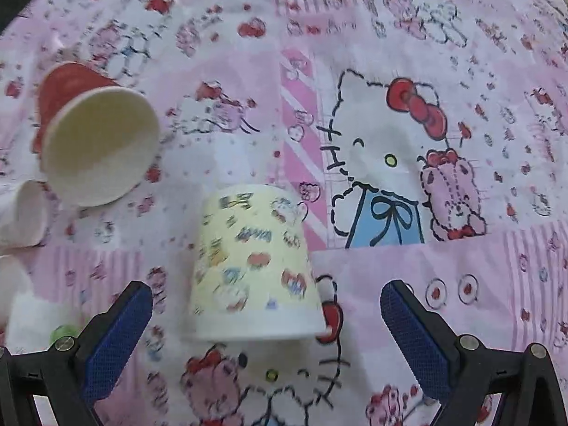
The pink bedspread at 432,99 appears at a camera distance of 180 mm.
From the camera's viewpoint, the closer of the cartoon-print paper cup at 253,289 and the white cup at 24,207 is the cartoon-print paper cup.
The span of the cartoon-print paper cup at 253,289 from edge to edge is 51 mm.
